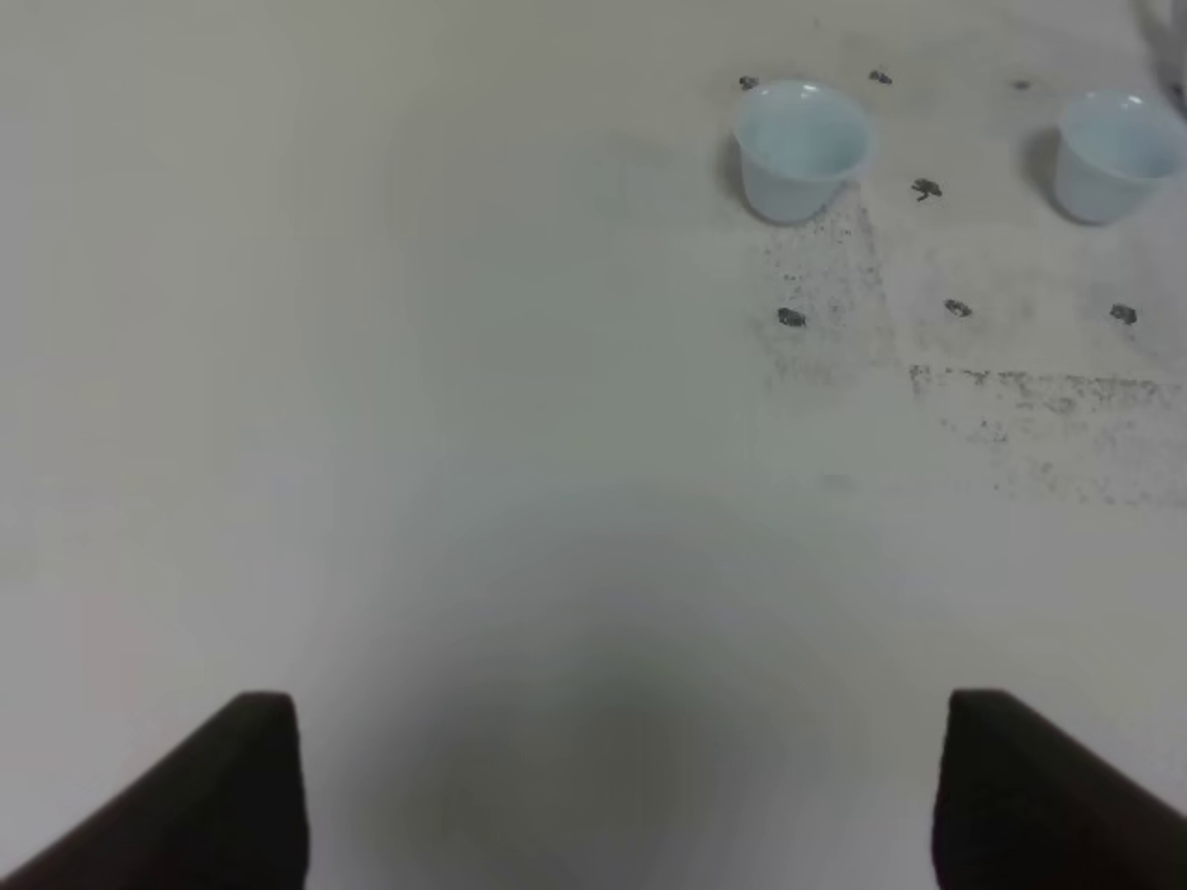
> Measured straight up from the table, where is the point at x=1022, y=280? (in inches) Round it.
0 inches
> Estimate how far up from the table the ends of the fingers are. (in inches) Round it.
8 inches
